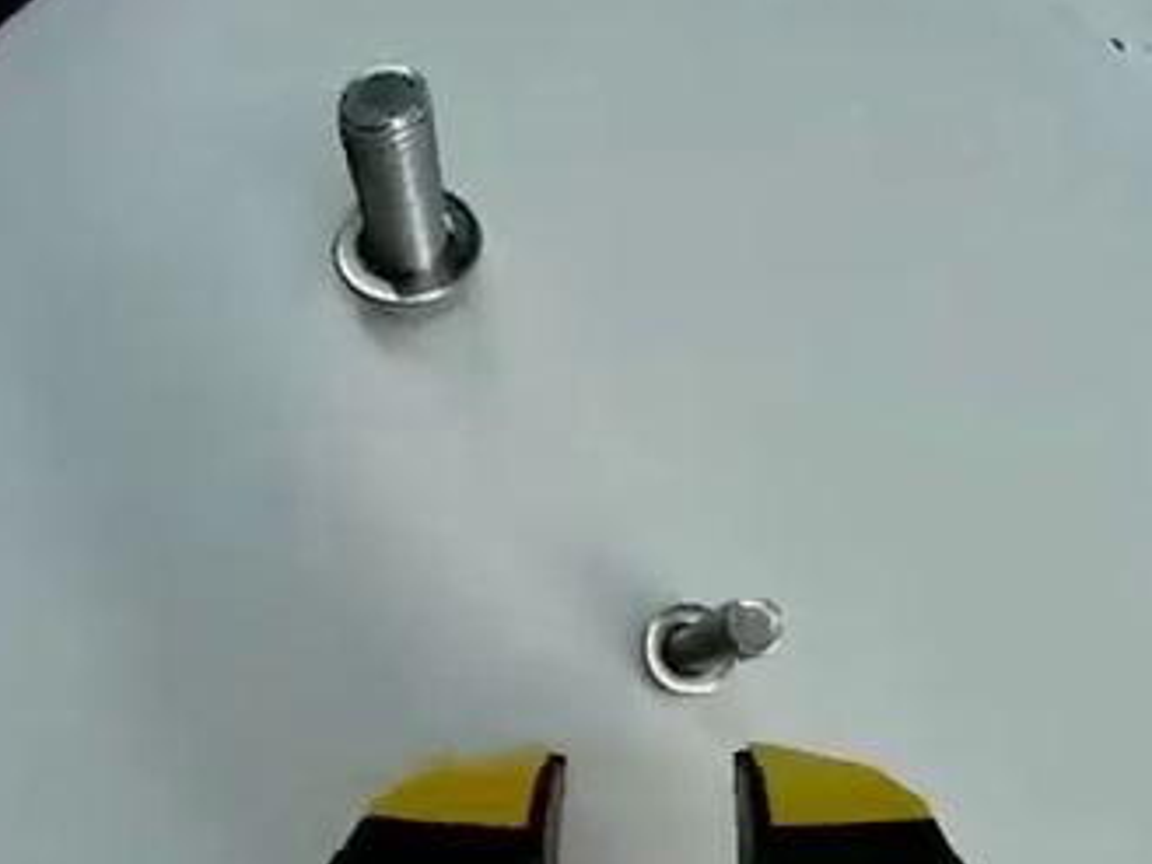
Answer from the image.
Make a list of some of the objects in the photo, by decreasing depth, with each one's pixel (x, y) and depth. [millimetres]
silver metal bolt: [407, 239]; 164 mm
silver metal bolt: [691, 648]; 148 mm

